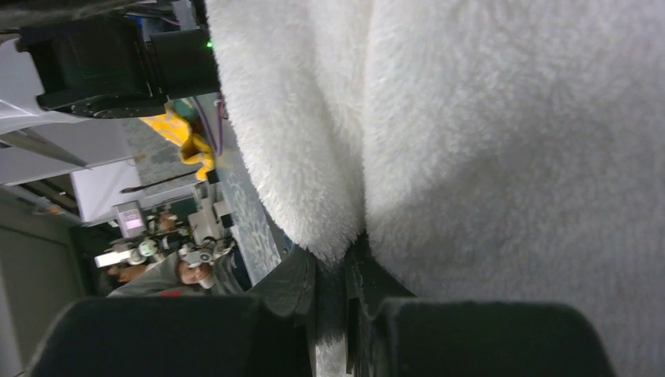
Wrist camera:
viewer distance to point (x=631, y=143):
7.6cm
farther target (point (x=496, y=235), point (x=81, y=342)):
point (x=496, y=235)
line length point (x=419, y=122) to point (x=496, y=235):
4.1cm
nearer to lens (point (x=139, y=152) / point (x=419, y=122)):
point (x=419, y=122)
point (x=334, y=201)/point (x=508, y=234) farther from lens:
point (x=334, y=201)
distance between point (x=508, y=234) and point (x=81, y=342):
10.0cm
